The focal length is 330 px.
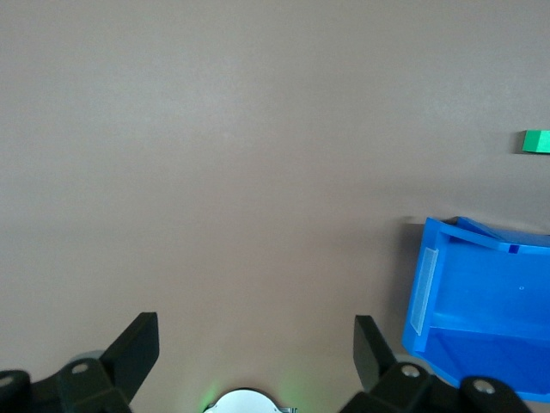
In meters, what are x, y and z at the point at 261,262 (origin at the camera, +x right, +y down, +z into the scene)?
(-0.030, 0.099, 0.630)

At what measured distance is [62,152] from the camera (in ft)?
2.009

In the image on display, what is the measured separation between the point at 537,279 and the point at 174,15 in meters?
0.782

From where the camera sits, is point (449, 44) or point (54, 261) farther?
point (54, 261)

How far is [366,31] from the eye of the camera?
534mm

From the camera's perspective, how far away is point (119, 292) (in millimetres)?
667

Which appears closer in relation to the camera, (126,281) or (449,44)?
(449,44)

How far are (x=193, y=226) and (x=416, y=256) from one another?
41.5 cm

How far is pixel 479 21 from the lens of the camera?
1.711ft

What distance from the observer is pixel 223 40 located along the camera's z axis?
55.1 centimetres

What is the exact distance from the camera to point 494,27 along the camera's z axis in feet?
1.713

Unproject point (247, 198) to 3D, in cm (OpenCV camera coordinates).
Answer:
(-5.4, -2.2, 60.6)

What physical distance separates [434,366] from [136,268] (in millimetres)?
563

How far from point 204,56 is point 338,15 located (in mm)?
228

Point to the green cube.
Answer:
(538, 142)

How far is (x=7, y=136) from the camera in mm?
613

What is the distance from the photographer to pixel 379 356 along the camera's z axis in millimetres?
116
